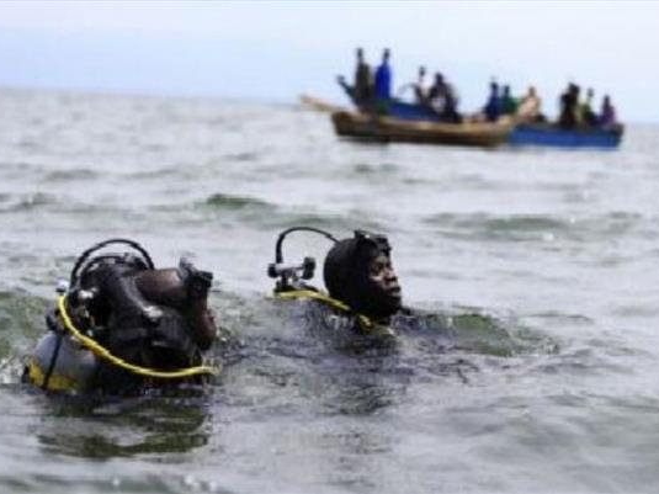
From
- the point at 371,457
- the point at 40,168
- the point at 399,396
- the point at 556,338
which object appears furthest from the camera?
the point at 40,168

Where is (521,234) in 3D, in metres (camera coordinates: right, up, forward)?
(2.28, 0.15, 16.97)

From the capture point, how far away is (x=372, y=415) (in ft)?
22.4

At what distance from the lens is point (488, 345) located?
8929 mm

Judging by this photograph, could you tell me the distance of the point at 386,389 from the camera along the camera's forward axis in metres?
7.29

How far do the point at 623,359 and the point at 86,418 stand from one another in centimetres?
392

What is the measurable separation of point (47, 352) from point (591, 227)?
12.3 meters

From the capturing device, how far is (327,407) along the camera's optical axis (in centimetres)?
690

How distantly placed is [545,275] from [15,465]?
327 inches

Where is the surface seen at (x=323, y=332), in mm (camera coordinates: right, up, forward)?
(-34, -472, 7949)

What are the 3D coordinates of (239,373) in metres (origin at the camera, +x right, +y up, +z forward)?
(-0.47, -0.66, 7.43)

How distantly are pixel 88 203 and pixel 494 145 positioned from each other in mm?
20040

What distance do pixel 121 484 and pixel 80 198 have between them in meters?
13.6

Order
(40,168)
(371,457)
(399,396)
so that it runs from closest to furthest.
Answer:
(371,457) < (399,396) < (40,168)

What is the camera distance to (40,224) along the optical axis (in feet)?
50.9

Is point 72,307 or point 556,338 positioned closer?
point 72,307

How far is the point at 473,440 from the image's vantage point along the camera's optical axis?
6540mm

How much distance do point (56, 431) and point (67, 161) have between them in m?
20.3

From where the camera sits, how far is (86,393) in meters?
6.54

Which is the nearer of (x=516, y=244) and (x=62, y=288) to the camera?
(x=62, y=288)

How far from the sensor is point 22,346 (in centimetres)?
878

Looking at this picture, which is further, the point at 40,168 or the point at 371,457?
the point at 40,168

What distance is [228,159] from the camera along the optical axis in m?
29.4
